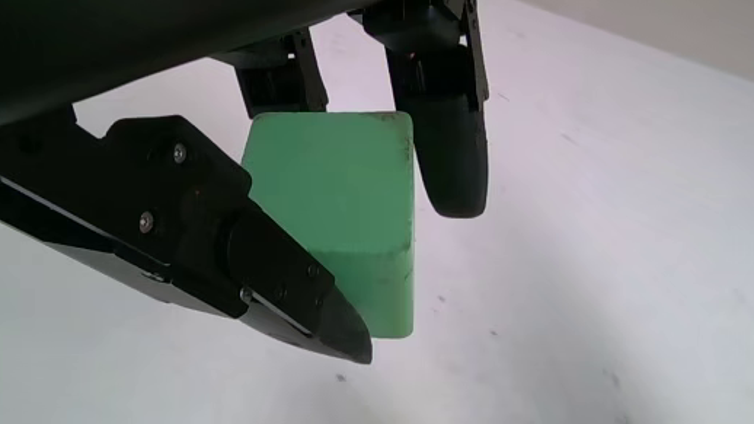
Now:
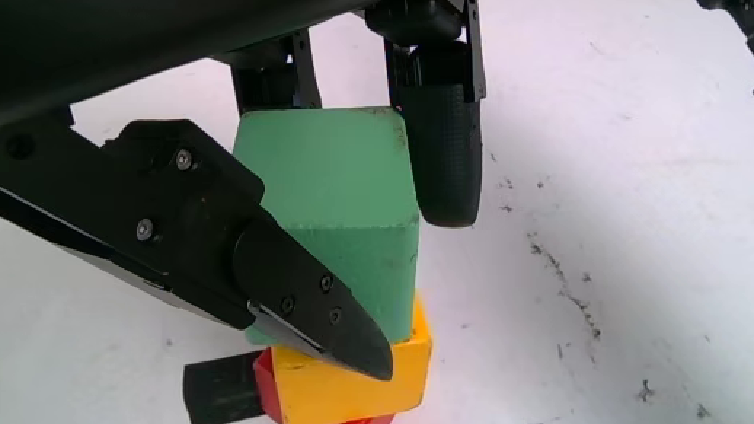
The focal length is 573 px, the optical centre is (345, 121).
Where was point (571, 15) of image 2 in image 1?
[697, 236]
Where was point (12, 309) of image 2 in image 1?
[103, 351]
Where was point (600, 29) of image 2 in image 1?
[724, 264]
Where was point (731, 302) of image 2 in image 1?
out of view
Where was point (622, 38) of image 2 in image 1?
[744, 283]
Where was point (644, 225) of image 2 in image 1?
out of view
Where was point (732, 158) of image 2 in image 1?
out of view
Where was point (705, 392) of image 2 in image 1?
out of view
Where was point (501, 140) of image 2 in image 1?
[608, 354]
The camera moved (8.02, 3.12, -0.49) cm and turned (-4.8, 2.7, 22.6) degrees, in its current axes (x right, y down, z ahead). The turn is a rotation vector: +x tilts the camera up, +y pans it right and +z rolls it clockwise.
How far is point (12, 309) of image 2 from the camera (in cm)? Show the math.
Same point in image 1: (103, 351)
Lens distortion: small
With the camera's turn undone = (103, 351) rotated by (4.8, -2.7, -22.6) degrees = (177, 379)
Parallax in x = 177 − 12 = 165 px
Pixels from centre = 177 − 345 = -168 px
Depth = (focal length × move right − pixels from centre × move ahead) ÷ parallax = (573 × 8.02 − (-168) × (-0.49)) ÷ 165 = (4595.46 − 82.32) ÷ 165 = 4513.14 ÷ 165 = 27.4 cm
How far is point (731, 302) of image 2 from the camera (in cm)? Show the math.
Same point in image 1: out of view, so can't triangulate
Depth by eye ≈ 28.3 cm
